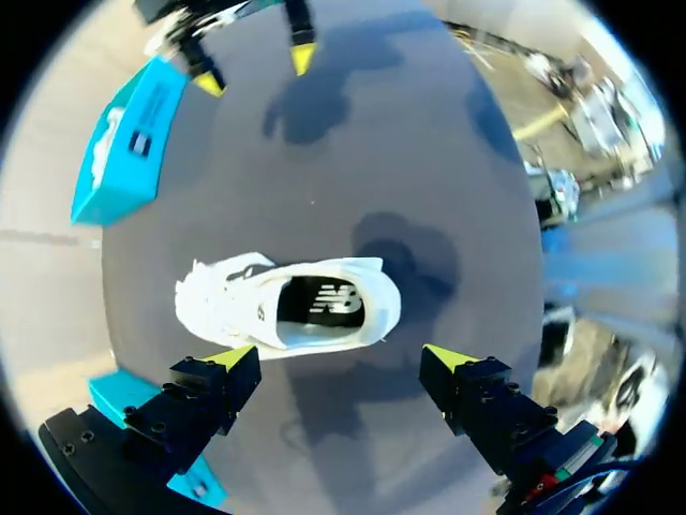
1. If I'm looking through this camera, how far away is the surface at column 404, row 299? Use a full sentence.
In camera coordinates, the surface at column 404, row 299 has a depth of 25.6 centimeters.
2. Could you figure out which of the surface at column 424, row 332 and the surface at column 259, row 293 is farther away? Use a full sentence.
From the camera's viewpoint, the farther of the surface at column 424, row 332 and the surface at column 259, row 293 is the surface at column 424, row 332.
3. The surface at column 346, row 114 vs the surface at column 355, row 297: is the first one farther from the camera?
yes
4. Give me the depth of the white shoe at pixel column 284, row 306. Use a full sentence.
The distance between the lens and the white shoe at pixel column 284, row 306 is 23.7 centimeters.
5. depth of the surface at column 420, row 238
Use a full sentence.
The scene depth at the surface at column 420, row 238 is 25.5 centimeters.
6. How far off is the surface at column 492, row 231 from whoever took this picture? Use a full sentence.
In this image, the depth of the surface at column 492, row 231 is roughly 24.0 centimeters.
